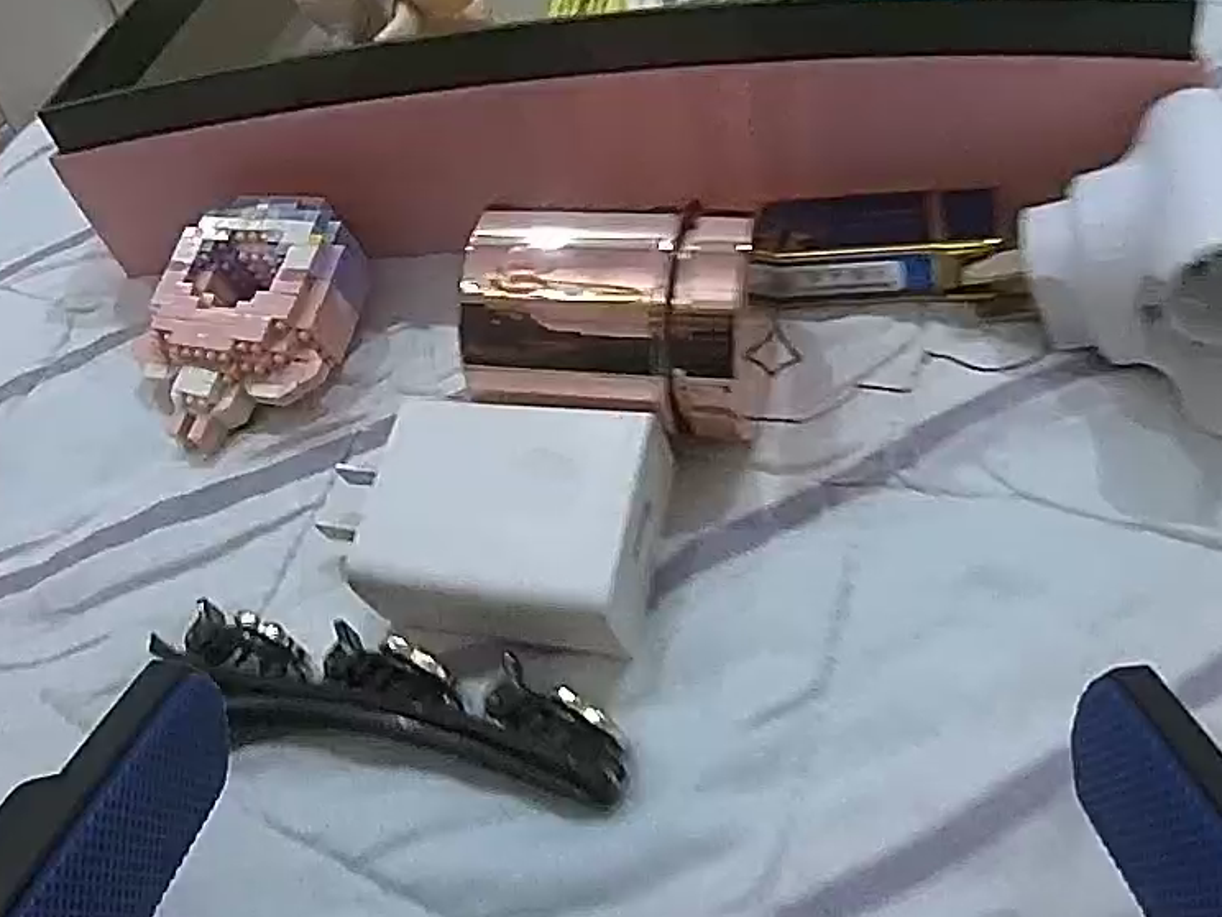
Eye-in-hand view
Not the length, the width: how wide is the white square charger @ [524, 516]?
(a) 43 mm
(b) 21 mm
a
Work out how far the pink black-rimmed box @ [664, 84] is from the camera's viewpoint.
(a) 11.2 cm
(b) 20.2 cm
b
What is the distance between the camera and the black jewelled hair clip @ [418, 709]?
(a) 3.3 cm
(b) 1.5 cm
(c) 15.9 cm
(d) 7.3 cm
c
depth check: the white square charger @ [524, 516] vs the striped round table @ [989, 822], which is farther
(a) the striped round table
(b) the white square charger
b
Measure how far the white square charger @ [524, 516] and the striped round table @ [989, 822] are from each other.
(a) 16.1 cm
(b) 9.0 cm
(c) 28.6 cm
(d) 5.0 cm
b
